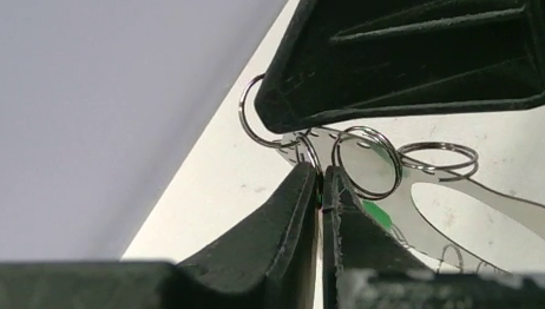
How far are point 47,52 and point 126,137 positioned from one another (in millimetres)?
162

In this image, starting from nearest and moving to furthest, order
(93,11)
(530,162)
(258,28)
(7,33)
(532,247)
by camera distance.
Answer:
(532,247)
(530,162)
(7,33)
(93,11)
(258,28)

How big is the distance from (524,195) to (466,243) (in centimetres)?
6.5

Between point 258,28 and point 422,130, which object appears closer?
point 422,130

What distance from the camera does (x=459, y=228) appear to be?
44.4 cm

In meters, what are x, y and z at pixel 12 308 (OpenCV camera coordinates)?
(-0.016, 0.010, 0.035)

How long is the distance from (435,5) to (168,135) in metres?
0.74

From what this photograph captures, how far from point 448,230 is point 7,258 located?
57.6 centimetres

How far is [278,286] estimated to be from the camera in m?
0.07

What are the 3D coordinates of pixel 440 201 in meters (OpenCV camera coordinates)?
(0.159, 0.044, 0.469)

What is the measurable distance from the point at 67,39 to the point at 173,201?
25.9 centimetres

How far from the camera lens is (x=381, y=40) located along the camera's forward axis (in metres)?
0.12

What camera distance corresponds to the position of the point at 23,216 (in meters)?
0.72

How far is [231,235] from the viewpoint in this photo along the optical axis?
96mm

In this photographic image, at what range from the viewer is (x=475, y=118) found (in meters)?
0.49

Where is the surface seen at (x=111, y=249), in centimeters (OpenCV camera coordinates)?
(-23.7, 14.1, 81.5)

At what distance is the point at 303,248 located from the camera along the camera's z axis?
0.10 metres

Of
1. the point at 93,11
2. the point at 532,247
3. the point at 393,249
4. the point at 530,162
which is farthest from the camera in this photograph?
the point at 93,11

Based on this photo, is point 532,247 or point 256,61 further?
point 256,61

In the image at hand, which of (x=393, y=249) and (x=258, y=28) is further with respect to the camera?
(x=258, y=28)

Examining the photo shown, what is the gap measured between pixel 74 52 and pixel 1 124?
4.91 inches

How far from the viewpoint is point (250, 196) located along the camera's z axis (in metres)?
0.66

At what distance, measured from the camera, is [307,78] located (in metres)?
0.13
